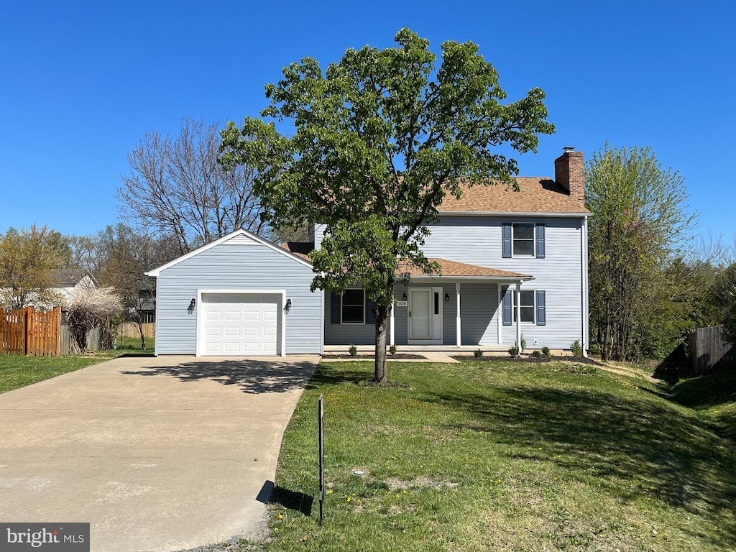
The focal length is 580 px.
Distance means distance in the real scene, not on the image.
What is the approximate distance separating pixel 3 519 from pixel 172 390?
7.16 metres

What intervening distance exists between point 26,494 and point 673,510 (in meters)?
6.30

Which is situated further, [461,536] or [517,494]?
[517,494]

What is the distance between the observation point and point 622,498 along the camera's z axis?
5883 millimetres

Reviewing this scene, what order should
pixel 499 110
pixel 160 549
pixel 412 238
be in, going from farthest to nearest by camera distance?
pixel 412 238 > pixel 499 110 > pixel 160 549

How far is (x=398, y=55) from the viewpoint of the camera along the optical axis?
11531mm

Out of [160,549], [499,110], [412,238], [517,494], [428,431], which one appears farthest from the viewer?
[412,238]

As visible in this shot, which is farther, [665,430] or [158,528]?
[665,430]

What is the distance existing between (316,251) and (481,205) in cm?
1292

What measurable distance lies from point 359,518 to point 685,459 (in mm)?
5623

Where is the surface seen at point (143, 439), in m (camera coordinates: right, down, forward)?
(-3.08, 2.24, 7.90)

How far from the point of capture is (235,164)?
506 inches

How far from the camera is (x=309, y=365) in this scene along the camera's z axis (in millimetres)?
16203

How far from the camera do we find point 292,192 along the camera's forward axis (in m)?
11.6

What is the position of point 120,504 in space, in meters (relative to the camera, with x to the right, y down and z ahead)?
(-2.28, 2.10, 5.32)

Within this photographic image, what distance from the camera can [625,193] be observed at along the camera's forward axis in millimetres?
24297

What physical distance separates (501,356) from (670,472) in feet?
40.7

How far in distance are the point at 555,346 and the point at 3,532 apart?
20.6 m

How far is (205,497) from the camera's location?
555 cm

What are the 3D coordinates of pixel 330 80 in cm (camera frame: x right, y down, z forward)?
(-77, -408, 1201)

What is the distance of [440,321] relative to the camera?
22.2 meters

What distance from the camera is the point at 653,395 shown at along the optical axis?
1473 centimetres

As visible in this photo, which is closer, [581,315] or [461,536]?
[461,536]
